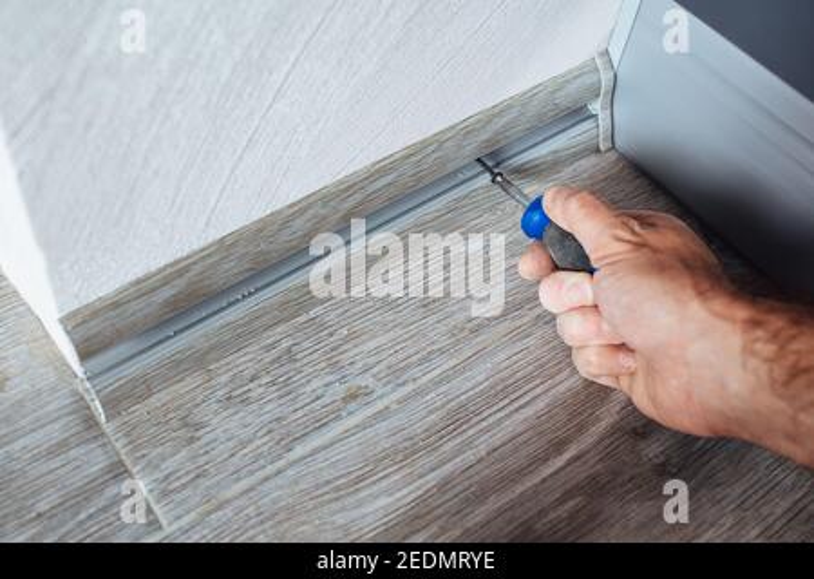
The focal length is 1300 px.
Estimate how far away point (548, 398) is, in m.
0.860
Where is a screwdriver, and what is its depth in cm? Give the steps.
Position in the image: (543, 227)
Edge pixels: (482, 160), (588, 272)
Apparent size = √((588 − 482)² + (272 − 160)²) = 154 px
Physical size ≈ 10.0 cm
Depth = focal length × physical size ÷ apparent size = 1300 × 10.0 ÷ 154 = 84.4 cm
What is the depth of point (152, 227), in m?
0.797
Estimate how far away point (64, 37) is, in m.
0.672
